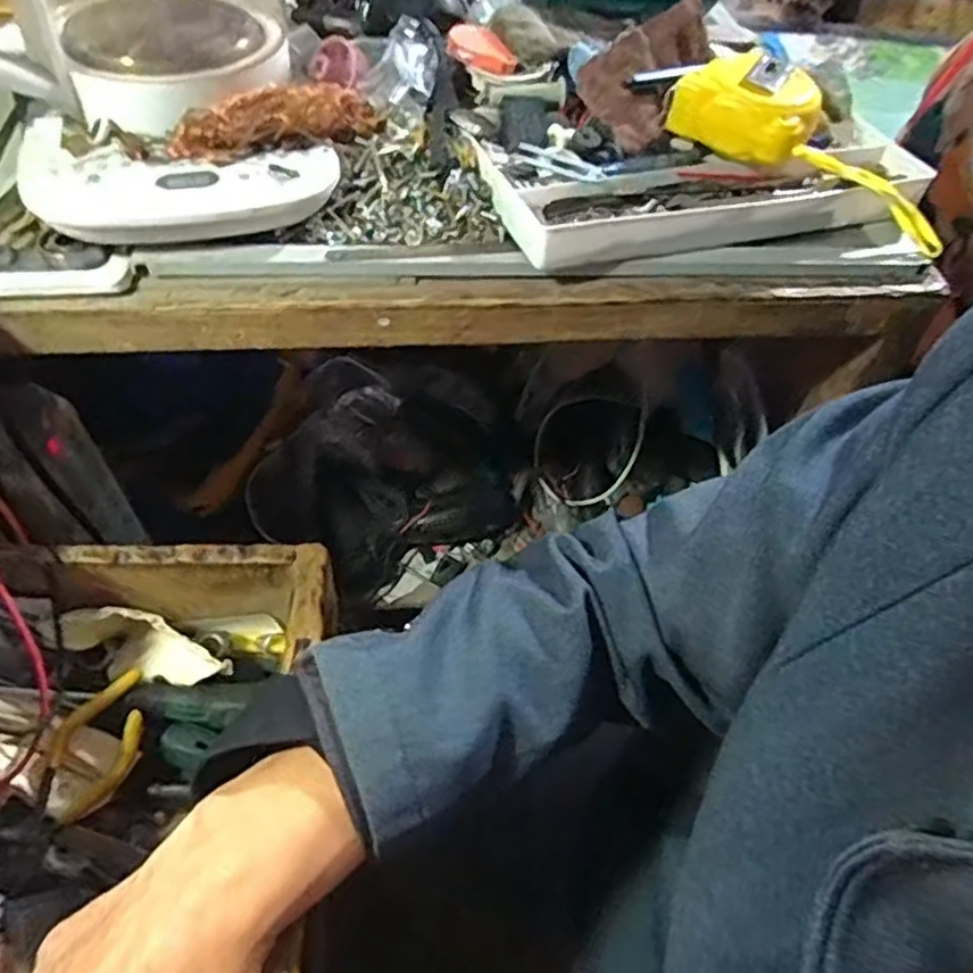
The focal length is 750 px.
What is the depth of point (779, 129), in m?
0.442
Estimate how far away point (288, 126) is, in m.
0.426
